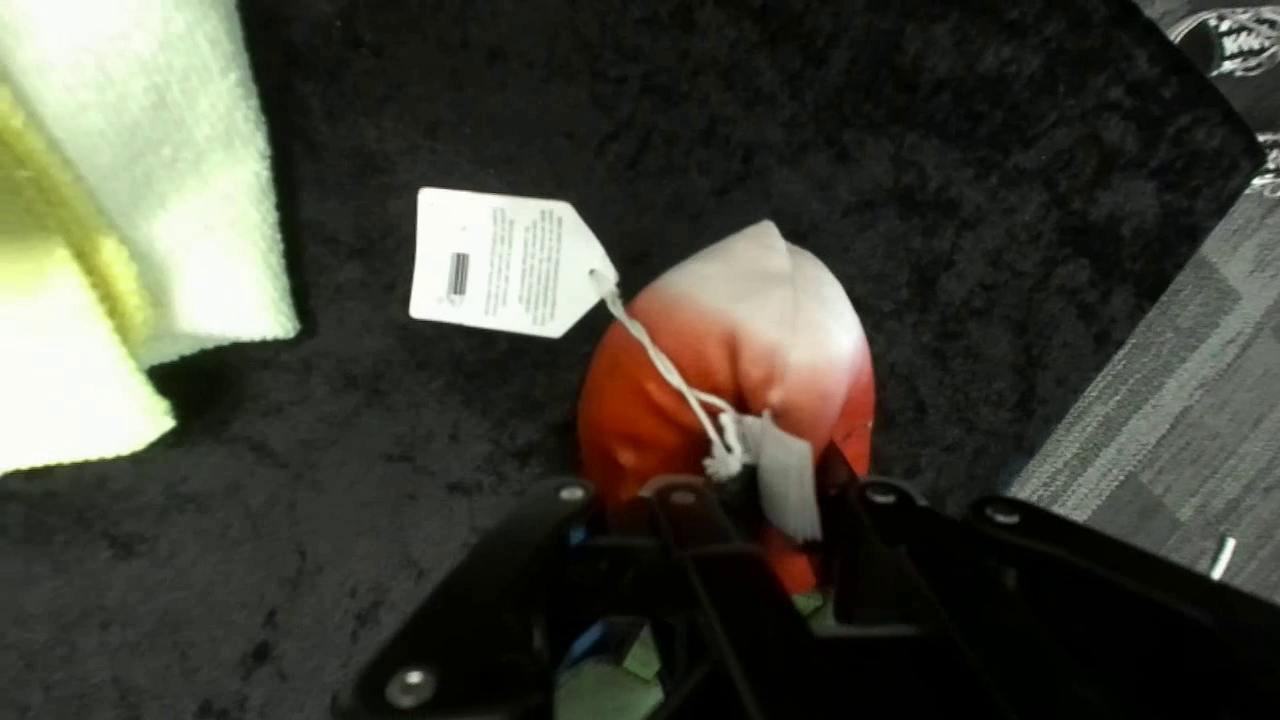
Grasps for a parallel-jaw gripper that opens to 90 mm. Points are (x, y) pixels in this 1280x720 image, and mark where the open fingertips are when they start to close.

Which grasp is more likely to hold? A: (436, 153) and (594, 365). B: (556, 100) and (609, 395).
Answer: B

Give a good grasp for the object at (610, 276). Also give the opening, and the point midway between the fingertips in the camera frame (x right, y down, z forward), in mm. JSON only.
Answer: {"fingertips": [[518, 152], [518, 367]], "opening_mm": 53, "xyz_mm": [-31, -25, 183]}

